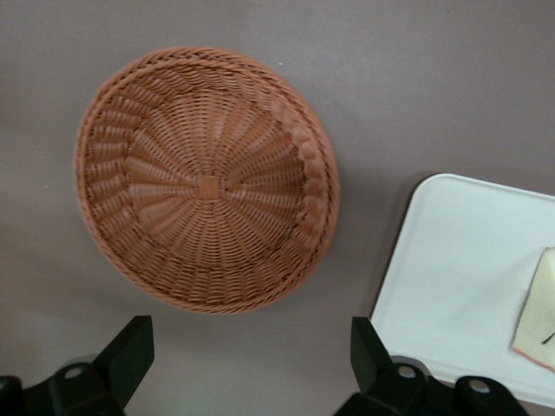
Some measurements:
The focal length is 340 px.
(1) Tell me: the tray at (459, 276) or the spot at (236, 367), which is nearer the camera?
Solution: In the comparison between the tray at (459, 276) and the spot at (236, 367), the closer to the camera is the tray at (459, 276).
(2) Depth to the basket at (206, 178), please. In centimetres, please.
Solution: The basket at (206, 178) appears at a camera distance of 39.6 centimetres.
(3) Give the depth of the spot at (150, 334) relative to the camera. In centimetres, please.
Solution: The spot at (150, 334) sits 14.6 centimetres from the camera.
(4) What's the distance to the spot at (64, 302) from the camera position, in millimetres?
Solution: Along the camera's viewing axis, the spot at (64, 302) is 494 millimetres out.
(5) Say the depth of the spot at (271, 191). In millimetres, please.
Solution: The spot at (271, 191) appears at a camera distance of 394 millimetres.
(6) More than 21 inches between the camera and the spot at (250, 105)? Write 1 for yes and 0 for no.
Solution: 0
